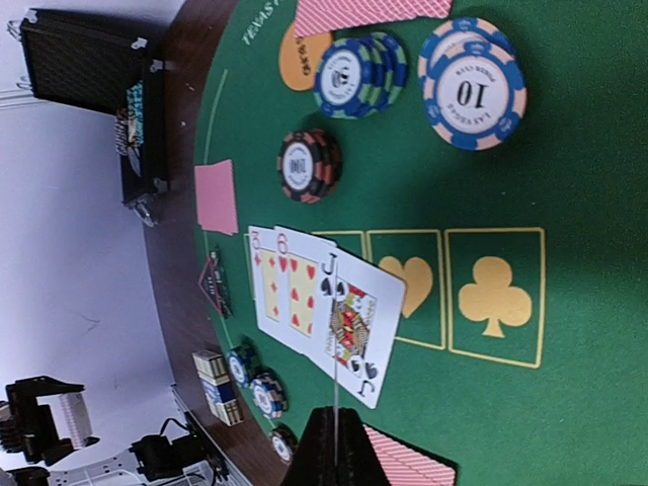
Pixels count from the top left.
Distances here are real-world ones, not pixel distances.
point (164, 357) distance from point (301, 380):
65.5 centimetres
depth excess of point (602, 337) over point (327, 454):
2.0 centimetres
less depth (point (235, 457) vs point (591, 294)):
point (591, 294)
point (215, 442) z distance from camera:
54.5 centimetres
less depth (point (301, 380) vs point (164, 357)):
point (301, 380)
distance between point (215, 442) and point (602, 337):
64.9 centimetres
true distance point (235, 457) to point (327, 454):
50.7 centimetres
